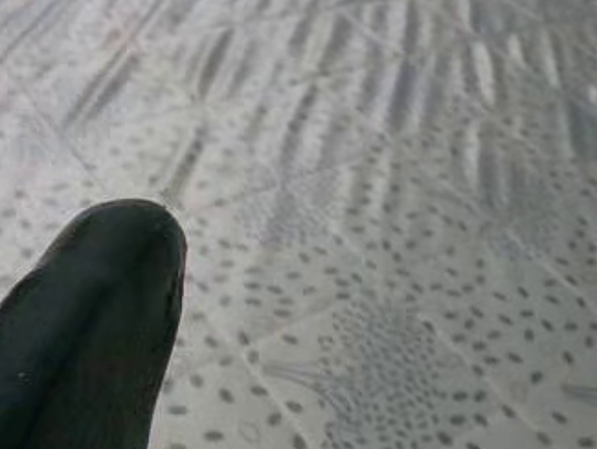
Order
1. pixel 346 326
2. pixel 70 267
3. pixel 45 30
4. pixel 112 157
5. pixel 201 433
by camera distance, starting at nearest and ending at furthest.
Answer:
pixel 70 267, pixel 201 433, pixel 346 326, pixel 112 157, pixel 45 30

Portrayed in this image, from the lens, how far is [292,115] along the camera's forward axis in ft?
1.843

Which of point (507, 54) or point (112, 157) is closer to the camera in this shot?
point (112, 157)

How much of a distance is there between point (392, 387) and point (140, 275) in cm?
32.1

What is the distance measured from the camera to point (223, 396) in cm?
37.7

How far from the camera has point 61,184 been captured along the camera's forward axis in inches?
18.77

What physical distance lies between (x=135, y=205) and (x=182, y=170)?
1.326 feet

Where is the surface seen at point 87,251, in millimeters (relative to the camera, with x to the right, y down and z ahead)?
(-23, 3, 86)

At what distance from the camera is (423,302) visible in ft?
1.435

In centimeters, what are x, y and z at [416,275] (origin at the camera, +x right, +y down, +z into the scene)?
(7.2, 3.1, 45.3)

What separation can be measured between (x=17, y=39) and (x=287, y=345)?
0.351 m

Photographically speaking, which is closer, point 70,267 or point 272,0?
point 70,267

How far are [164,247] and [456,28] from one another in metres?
0.665

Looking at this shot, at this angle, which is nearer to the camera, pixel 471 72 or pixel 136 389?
pixel 136 389

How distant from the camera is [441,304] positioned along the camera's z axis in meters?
0.438

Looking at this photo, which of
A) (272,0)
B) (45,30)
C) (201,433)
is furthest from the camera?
(272,0)

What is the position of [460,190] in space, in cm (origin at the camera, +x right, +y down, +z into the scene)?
(11.4, -2.4, 51.9)

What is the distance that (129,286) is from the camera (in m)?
0.084

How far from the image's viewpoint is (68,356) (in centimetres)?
6.9

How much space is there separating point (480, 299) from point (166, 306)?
37.0cm

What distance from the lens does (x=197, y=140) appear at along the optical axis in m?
0.525

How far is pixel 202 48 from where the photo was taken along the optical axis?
615 millimetres

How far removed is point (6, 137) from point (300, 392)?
0.269m
